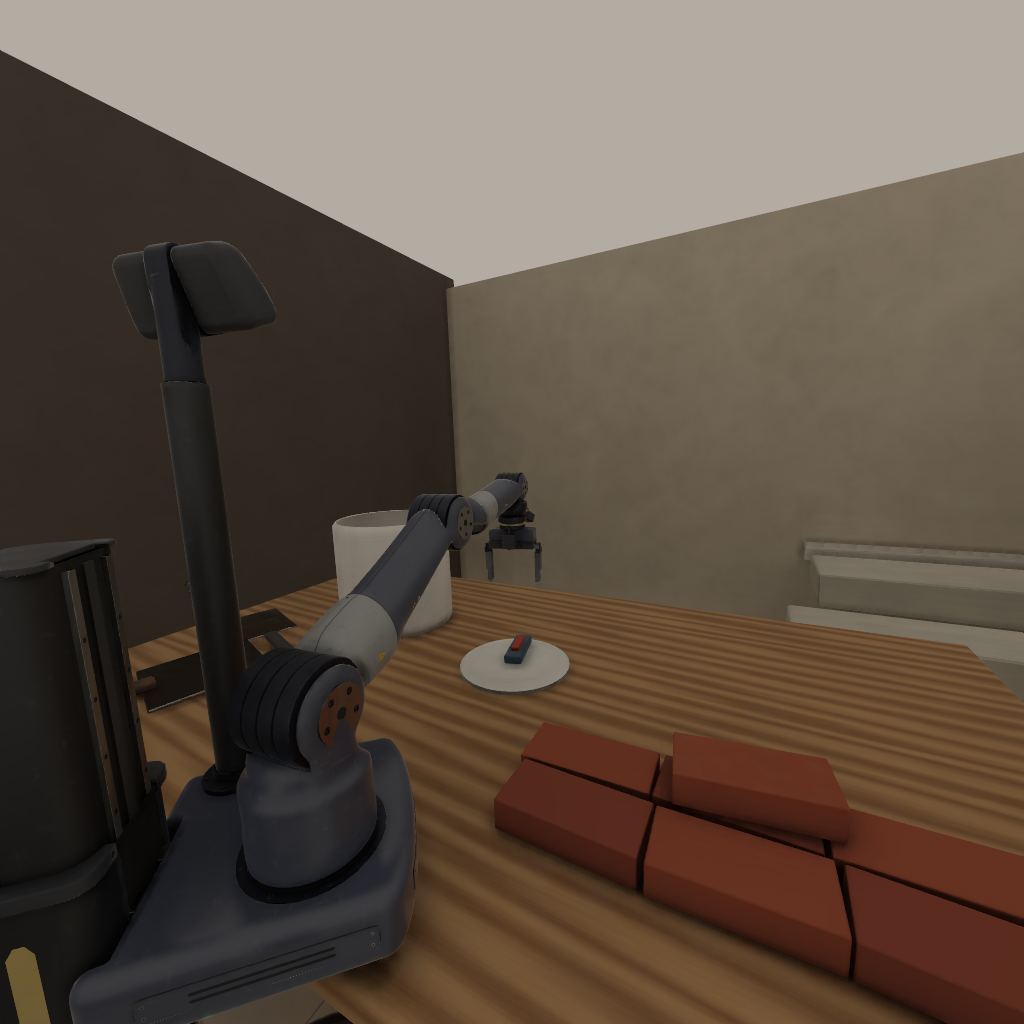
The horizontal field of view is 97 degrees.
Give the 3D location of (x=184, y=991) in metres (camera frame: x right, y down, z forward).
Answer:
(-0.301, 0.440, 0.416)

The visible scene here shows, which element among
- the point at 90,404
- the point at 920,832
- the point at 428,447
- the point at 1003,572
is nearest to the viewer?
the point at 920,832

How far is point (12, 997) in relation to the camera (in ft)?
1.310

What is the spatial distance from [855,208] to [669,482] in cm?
173.2

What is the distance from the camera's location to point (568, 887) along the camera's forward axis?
58.1 centimetres

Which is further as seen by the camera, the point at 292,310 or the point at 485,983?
the point at 292,310

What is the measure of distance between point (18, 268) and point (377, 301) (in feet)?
5.753

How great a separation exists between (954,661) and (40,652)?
1674mm

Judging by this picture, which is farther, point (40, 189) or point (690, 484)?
point (690, 484)

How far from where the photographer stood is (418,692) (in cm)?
105.5

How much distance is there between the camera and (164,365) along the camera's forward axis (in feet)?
1.811

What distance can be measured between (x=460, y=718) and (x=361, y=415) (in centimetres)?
241.0

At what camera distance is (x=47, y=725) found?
1.301ft

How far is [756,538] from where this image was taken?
2.859m

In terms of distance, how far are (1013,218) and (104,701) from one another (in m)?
3.616

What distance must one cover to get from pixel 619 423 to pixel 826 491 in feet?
4.271

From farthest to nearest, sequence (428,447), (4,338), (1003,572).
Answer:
(428,447) > (1003,572) > (4,338)

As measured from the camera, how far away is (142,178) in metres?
1.859

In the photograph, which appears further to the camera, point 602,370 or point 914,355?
point 602,370

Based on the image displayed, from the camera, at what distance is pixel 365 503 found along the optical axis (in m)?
2.994

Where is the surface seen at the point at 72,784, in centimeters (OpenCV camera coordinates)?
(-40.0, 24.8, 41.2)

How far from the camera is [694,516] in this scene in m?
3.015

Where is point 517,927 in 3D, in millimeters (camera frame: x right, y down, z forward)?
(7, 491, 536)
